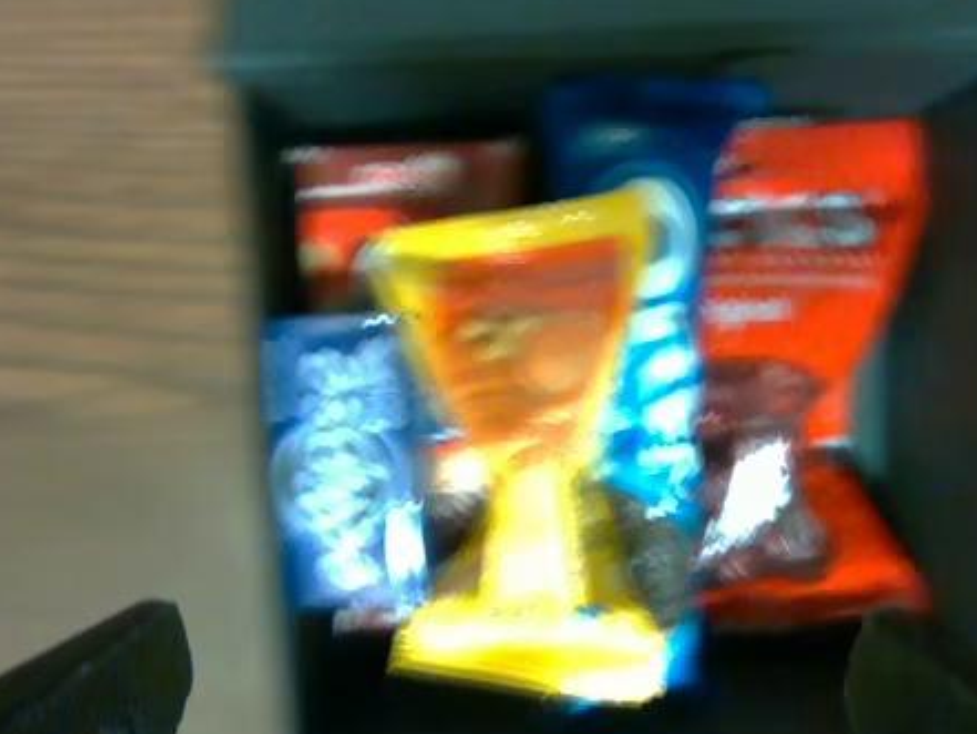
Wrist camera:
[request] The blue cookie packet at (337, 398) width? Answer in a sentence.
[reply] The span of the blue cookie packet at (337, 398) from edge to edge is 3.9 centimetres.
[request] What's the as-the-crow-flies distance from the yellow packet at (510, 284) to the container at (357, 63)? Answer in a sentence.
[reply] Measured point to point, the yellow packet at (510, 284) and the container at (357, 63) are 6.4 centimetres apart.
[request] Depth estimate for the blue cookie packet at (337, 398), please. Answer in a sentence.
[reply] Seen from the camera, the blue cookie packet at (337, 398) lies at a depth of 17.7 centimetres.
